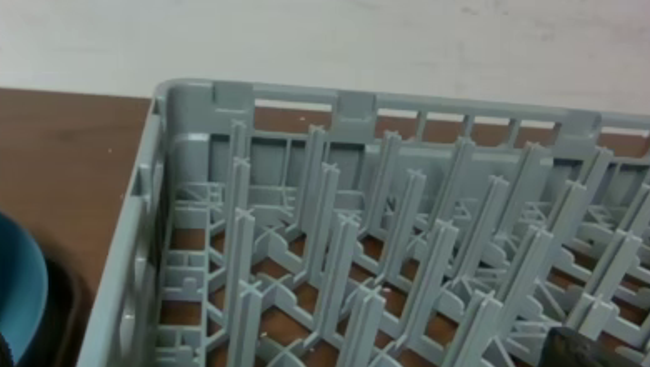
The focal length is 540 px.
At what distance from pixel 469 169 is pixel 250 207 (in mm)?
175

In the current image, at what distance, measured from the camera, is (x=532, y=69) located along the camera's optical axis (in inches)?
26.02

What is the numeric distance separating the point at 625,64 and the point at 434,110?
1.230 feet

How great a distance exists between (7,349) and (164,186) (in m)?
0.26

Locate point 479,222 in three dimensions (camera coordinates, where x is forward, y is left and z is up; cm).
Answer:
(39.0, -10.5, -2.7)

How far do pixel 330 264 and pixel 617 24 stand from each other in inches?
20.72

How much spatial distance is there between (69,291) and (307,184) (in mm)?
181

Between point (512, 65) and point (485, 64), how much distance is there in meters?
0.03

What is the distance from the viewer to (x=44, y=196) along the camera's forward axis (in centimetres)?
40.0

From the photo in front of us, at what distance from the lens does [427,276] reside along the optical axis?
0.31m

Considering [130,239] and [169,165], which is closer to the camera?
[130,239]

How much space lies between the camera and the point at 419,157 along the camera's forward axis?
43.0 centimetres

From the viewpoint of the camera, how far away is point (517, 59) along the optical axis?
2.134ft

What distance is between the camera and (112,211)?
399mm

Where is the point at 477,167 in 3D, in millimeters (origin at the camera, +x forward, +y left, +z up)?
(439, -118, 12)

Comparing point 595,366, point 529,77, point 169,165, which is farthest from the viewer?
point 529,77

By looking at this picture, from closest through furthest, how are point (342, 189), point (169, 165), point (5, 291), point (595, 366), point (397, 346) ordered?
point (595, 366), point (5, 291), point (397, 346), point (169, 165), point (342, 189)

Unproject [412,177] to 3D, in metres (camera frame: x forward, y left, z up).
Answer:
(0.366, -0.056, 0.004)

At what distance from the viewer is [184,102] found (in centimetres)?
38.3

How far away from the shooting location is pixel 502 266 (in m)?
0.40

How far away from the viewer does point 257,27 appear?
573 millimetres

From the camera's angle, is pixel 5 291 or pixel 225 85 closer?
pixel 5 291

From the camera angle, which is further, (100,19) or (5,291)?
(100,19)
